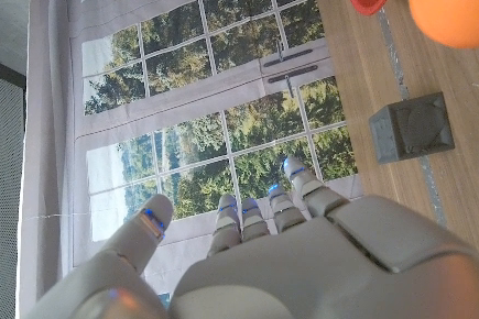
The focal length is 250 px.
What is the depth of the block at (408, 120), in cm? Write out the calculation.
Actual span: about 5.6 cm
Edges: (403, 100), (417, 157)
Span in the image = sqrt((417 - 403)^2 + (157 - 100)^2) = 59 px
Distance = focal length * actual span / span in the image = 250 * 5.6 / 59 = 23.7 cm
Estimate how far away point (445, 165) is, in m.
0.26
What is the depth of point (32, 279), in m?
0.63
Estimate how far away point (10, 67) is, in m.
1.40
